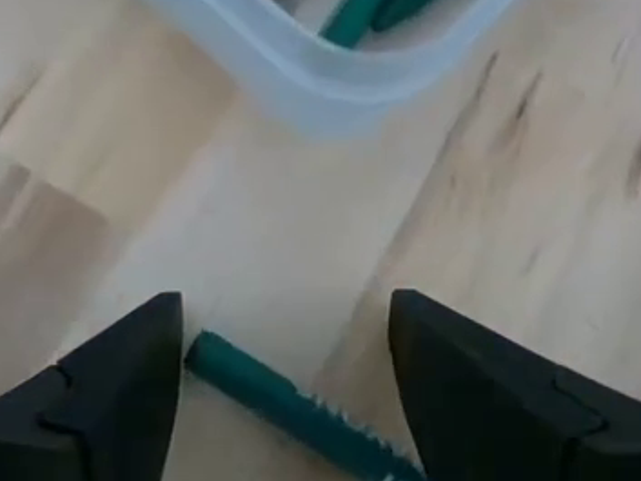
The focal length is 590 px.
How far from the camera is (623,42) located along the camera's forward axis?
14.5cm

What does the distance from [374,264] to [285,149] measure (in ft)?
0.10

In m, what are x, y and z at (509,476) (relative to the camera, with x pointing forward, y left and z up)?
(0.074, -0.022, -0.028)

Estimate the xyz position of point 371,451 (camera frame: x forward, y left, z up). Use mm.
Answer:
(107, -8, -37)

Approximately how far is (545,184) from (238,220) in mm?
65

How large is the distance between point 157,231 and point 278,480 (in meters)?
0.05

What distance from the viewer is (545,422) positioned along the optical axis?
0.07m

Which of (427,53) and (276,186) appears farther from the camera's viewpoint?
(276,186)

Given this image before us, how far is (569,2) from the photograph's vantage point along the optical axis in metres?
0.15

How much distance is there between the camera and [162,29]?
5.05 inches

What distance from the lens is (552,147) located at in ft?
0.44

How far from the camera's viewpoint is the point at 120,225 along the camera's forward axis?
114mm

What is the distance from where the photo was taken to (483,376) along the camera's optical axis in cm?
7.7

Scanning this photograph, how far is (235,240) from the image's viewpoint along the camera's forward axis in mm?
117

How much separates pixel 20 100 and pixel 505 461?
0.11 meters

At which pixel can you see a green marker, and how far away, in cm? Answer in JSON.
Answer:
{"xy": [315, 418], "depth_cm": 10.7}

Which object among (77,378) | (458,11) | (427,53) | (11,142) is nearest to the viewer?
(77,378)

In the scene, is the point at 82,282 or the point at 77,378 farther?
the point at 82,282
